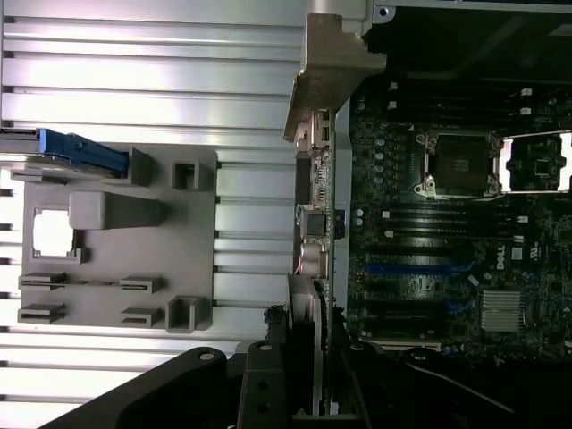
Question: How far back from the lens is the point at 371,228? (Unit: centimeters) Return JSON.
Answer: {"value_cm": 38.3}

Question: Looking at this photo, what's the depth of the point at 43,362? (Unit: centimeters) Return JSON.
Answer: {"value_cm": 40.8}

Question: Less than 16 cm between the lens and the point at 200,242? Return JSON.
Answer: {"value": false}

Question: What is the distance between the camera and the point at 178,147? (Unit: centimeters) Return JSON.
Answer: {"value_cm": 40.0}

Question: Give me the range from the camera to the point at 54,24. (Unit: centimeters) Return JSON.
Answer: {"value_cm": 40.2}

Question: Distance from camera: which is greater, the point at 108,188 or the point at 327,203? Return JSON.
Answer: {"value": "point at 108,188"}

Question: Can you measure the point at 178,147 to the point at 54,24? (Unit: centimeters) Return JSON.
Answer: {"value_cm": 20.3}

